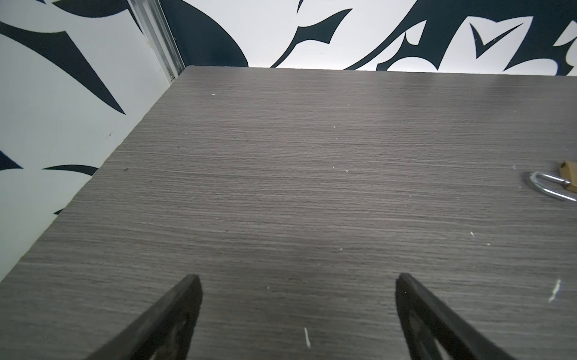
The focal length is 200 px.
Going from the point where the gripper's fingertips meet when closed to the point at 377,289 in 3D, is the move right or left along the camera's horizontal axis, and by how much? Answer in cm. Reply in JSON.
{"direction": "right", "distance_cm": 6.2}

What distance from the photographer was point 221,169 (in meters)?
0.23

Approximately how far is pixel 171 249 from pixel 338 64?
1.337 ft

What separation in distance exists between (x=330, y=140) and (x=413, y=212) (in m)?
0.12

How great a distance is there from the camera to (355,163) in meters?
0.23

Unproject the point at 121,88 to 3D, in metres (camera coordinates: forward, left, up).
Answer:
(0.331, 0.288, 0.128)

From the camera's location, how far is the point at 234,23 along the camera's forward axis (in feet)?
1.24

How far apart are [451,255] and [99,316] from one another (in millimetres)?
273

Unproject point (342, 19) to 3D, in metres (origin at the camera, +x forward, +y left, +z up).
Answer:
(0.360, -0.082, 0.255)

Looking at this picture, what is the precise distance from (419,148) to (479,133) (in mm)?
91

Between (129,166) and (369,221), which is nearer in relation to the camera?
(369,221)

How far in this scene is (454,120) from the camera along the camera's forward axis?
280 millimetres

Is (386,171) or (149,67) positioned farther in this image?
(149,67)

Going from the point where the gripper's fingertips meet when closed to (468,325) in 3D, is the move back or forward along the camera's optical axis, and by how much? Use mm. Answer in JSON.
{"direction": "back", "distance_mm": 29}

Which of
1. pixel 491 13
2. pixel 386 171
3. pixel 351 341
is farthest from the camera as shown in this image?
pixel 491 13

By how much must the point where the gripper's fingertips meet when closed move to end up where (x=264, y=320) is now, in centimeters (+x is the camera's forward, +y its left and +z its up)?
(4.8, 2.2, -4.7)

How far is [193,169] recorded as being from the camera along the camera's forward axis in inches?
9.15

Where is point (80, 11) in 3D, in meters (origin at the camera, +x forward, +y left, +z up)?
(0.270, 0.289, 0.201)

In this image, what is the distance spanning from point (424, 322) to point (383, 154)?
19.1cm

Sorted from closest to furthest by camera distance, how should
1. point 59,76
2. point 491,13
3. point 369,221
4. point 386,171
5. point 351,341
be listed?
1. point 351,341
2. point 369,221
3. point 386,171
4. point 59,76
5. point 491,13

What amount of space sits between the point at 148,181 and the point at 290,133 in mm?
173

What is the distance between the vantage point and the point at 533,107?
0.30 meters

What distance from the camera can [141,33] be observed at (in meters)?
0.36

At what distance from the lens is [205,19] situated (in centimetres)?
37.6

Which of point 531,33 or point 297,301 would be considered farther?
point 531,33

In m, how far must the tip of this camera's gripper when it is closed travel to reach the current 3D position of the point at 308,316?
0.07

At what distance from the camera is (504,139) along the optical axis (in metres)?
0.25
